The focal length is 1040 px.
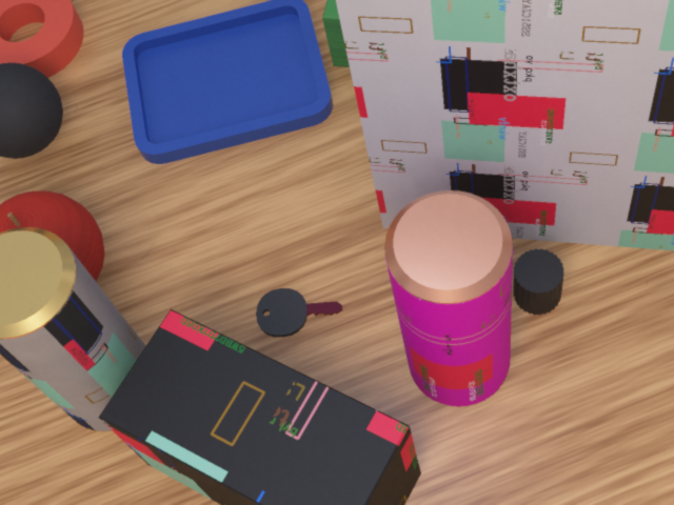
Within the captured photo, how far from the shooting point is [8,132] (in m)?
0.60

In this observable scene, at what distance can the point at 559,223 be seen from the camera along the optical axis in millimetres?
550

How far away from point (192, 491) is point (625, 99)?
0.29m

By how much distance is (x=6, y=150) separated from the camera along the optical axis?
2.020ft

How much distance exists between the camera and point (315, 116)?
2.036ft

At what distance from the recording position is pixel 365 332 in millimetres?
560

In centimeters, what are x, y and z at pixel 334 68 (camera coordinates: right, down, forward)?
(-0.2, -11.4, 64.6)

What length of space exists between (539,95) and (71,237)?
0.26 metres

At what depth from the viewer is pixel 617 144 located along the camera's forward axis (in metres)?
0.48

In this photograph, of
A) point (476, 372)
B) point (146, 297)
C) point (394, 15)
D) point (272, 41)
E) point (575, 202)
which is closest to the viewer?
point (394, 15)

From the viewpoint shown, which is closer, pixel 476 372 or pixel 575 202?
pixel 476 372

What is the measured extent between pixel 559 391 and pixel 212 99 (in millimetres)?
277

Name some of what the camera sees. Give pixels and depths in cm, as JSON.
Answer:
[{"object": "box", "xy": [255, 426], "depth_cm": 46.2}, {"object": "key", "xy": [289, 311], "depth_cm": 56.9}, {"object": "can", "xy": [48, 320], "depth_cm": 44.1}, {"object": "ball", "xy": [13, 110], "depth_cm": 60.1}]

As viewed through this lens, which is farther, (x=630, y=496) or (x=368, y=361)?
(x=368, y=361)

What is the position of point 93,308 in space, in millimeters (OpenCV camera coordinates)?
(-109, 25, 469)

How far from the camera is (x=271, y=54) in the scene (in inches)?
25.76

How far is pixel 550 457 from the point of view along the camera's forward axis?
515mm

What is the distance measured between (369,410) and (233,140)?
8.96 inches
